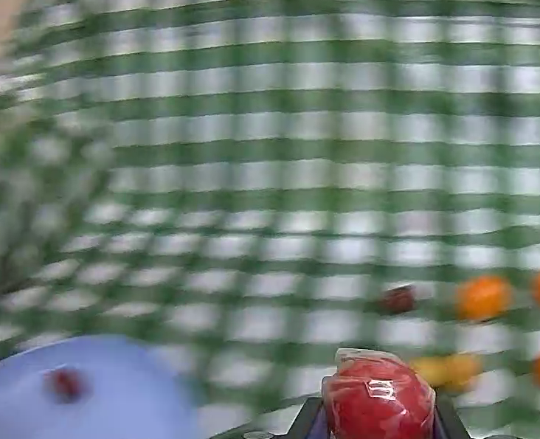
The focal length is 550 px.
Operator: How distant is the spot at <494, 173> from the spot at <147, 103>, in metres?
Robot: 0.414 m
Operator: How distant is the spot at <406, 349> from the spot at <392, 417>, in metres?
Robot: 0.282 m
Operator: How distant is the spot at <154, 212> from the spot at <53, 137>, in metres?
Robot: 0.151 m
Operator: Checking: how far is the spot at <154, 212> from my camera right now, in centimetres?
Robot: 64.5 cm
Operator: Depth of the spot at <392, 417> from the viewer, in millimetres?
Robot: 122 mm
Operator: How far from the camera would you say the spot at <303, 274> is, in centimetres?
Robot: 49.7 cm
